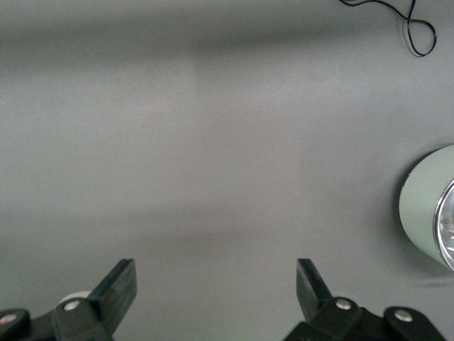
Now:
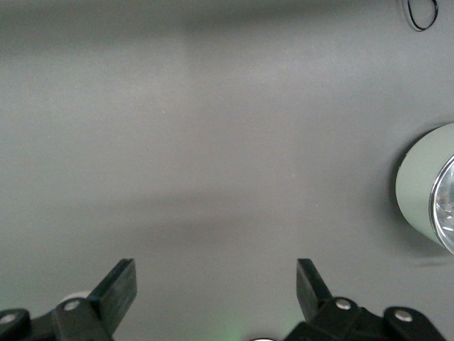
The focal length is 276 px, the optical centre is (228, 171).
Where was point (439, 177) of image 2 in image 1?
[443, 198]
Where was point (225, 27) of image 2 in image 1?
[233, 50]
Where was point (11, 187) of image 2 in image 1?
[18, 200]
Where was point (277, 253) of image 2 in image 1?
[281, 271]
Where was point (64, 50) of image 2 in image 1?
[78, 69]
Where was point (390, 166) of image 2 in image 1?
[393, 186]
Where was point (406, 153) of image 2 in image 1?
[409, 173]
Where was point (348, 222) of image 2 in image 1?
[352, 240]
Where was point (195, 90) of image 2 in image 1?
[203, 109]
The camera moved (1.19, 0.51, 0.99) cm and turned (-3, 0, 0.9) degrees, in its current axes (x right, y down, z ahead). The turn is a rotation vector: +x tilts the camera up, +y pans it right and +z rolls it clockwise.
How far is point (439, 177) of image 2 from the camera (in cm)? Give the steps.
Match in image 1: (443, 198)
Lens distortion: small
Without the rotation = (443, 198) rotated by (3, 0, -0.9) degrees = (443, 180)
Shift in x = 443 - 439 = 4 px, too small to triangulate
Depth by eye ≈ 44.7 cm
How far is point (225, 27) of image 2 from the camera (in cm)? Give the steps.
Match in image 1: (233, 50)
Lens distortion: small
Without the rotation = (233, 50) rotated by (3, 0, -0.9) degrees = (231, 32)
Shift in x = 231 - 225 = 6 px, too small to triangulate
Depth by eye ≈ 54.3 cm
